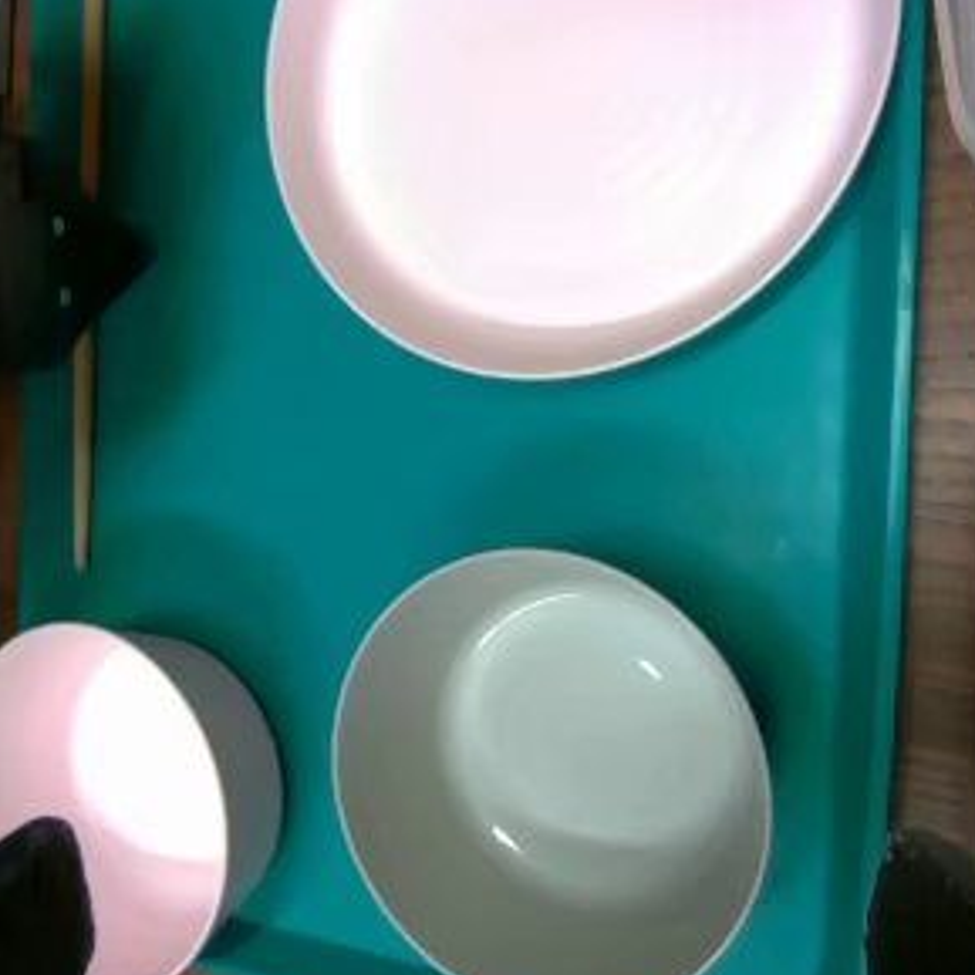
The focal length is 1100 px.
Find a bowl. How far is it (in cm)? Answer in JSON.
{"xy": [544, 737], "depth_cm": 32.1}
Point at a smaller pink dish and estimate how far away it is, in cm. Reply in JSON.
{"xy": [113, 740], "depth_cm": 38.7}
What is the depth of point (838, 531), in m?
0.29
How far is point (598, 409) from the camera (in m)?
0.32
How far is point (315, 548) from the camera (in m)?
0.36
